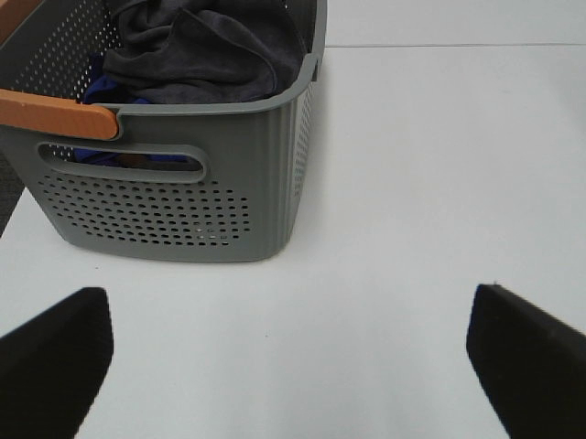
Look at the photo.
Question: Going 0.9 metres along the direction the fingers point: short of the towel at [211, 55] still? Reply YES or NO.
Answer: NO

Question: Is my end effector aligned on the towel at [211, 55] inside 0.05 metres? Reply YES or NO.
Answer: NO

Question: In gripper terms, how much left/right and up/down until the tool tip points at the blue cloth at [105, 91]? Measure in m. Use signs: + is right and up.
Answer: -0.194, 0.008

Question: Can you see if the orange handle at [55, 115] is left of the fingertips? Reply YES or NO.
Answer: YES

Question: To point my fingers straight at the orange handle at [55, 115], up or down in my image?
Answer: up

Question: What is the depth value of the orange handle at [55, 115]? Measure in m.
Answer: 0.284

